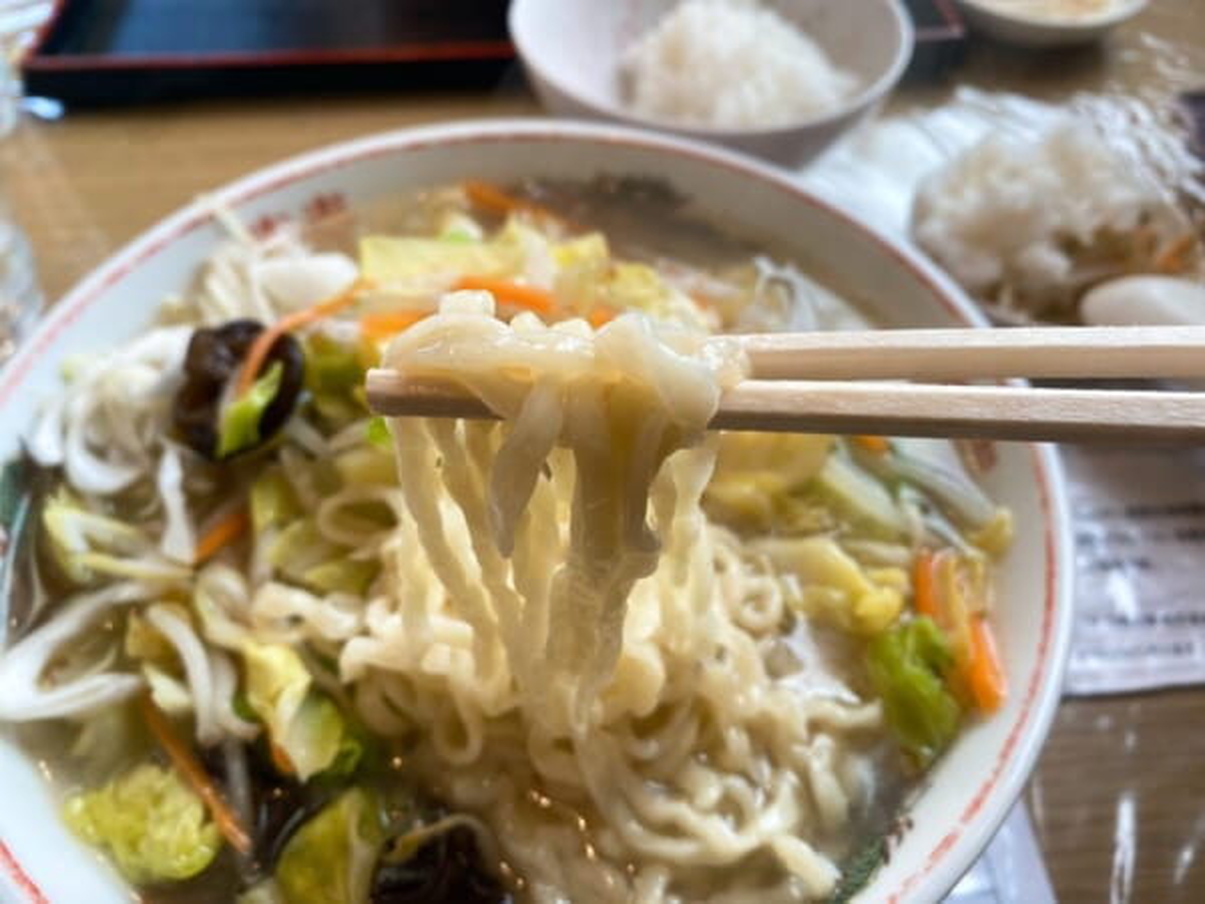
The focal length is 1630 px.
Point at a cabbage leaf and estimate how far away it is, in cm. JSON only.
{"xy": [147, 824], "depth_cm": 30.5}
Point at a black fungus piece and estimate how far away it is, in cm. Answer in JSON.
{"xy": [221, 370], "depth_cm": 34.4}
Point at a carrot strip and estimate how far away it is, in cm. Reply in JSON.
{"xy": [197, 778], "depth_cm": 31.4}
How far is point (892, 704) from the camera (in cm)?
31.9
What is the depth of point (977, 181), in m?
0.432
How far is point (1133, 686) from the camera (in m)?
0.345
